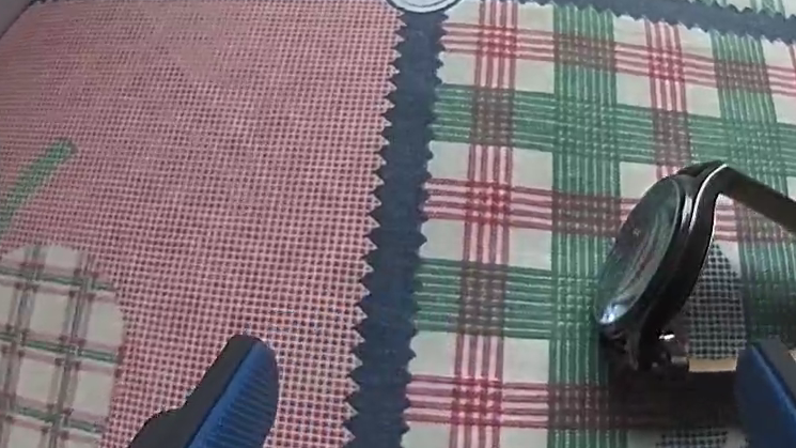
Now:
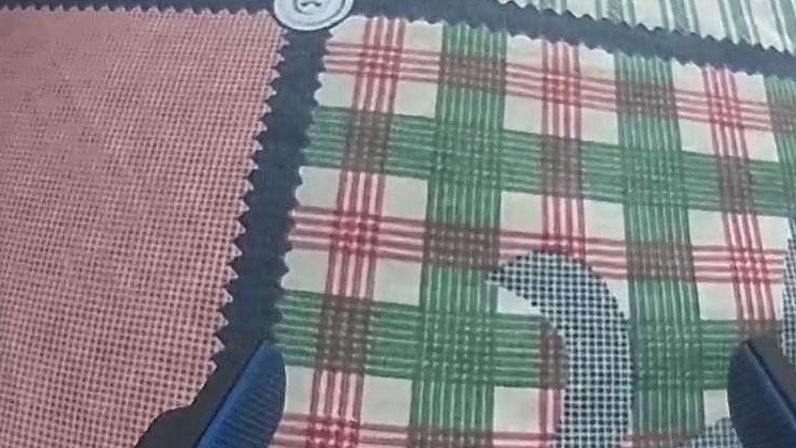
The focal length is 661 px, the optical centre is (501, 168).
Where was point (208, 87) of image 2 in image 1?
[329, 67]
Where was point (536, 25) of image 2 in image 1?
[638, 6]
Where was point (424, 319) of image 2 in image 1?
[557, 282]
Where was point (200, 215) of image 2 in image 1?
[333, 190]
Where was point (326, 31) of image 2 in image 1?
[441, 13]
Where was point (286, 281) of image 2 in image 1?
[425, 251]
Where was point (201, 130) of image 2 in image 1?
[326, 109]
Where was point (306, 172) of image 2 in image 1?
[436, 147]
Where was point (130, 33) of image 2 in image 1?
[242, 17]
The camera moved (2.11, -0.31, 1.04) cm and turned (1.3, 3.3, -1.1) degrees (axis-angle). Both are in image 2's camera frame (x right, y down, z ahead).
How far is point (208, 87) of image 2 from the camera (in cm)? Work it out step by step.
In image 1: (329, 67)
Lens distortion: too large to triangulate
Depth by eye ≈ 16.2 cm
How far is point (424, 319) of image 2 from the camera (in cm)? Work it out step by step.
In image 1: (557, 282)
Lens distortion: small
Without the rotation = (557, 282) rotated by (-1.3, -3.3, 1.1) degrees = (517, 298)
Parallax in x = 517 − 424 = 93 px
Pixels from centre = 517 − 501 = 16 px
Depth = (focal length × move right − pixels from centre × move ahead) / parallax = (661 × 2.11 − 16 × 1.04) / 93 = (1394.71 − 16.64) / 93 = 1378.07 / 93 = 14.8 cm
